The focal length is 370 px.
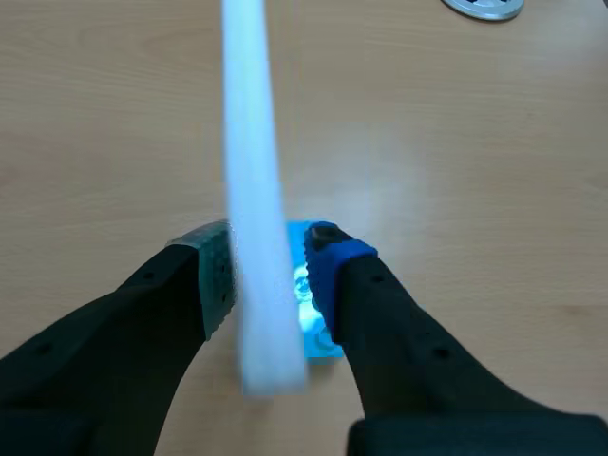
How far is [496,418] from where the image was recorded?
0.150 ft

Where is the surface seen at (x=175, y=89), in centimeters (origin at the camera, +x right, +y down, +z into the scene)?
(-8.7, -8.8, 23.8)

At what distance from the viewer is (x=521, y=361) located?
200 mm

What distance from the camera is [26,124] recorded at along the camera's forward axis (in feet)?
0.694

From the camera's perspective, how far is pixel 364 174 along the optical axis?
0.235 meters

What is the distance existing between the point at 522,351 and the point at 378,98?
0.185 m

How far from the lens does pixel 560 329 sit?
0.693 ft

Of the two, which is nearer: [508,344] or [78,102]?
[508,344]

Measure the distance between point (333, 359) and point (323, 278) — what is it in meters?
0.098

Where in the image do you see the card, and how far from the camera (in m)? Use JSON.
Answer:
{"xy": [315, 334], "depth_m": 0.159}

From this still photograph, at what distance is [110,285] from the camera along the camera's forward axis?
18.3 centimetres

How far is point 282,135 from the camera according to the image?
9.32 inches

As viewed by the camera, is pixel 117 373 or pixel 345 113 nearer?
pixel 117 373

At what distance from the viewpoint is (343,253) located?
0.310 ft

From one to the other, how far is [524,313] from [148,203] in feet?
0.727

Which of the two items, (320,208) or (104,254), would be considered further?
(320,208)

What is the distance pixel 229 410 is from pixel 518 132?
265mm

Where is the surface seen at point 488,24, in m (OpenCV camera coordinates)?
(0.157, -0.177, 0.321)
